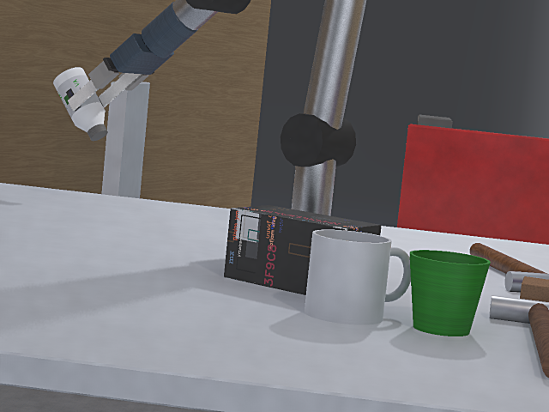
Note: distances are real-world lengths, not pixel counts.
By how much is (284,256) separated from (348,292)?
0.578ft

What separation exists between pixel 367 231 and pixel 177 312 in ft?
0.95

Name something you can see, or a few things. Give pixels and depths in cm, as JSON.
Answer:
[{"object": "mug", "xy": [352, 276], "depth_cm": 134.5}, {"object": "cup", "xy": [445, 290], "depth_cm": 132.8}]

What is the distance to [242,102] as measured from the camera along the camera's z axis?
22.196ft

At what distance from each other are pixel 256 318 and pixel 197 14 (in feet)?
2.29

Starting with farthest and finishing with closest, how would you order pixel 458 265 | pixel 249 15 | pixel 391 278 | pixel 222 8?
1. pixel 249 15
2. pixel 222 8
3. pixel 391 278
4. pixel 458 265

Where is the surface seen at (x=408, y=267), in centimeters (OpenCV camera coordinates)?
(15.0, 6.8, 141.3)

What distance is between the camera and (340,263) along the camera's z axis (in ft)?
4.41

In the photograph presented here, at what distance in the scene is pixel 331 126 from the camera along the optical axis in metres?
1.72

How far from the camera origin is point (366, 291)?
135.2 centimetres

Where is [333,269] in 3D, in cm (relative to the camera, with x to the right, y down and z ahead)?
(6.3, 6.7, 134.9)

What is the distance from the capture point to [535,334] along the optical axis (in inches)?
51.79

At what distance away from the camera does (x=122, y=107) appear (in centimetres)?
459.2

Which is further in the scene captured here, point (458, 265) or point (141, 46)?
point (141, 46)

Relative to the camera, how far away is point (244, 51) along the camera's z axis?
6706 mm

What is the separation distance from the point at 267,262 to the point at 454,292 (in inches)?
10.91

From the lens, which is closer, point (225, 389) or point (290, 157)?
point (225, 389)

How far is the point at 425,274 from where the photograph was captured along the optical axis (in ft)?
4.38
